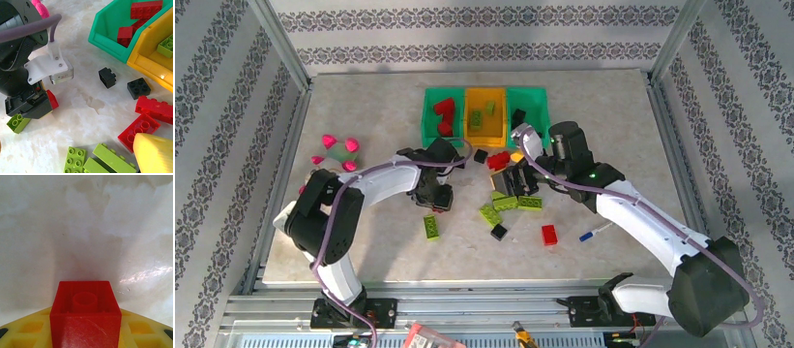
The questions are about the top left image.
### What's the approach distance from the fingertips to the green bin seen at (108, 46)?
26.2 cm

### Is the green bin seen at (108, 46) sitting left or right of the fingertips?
right

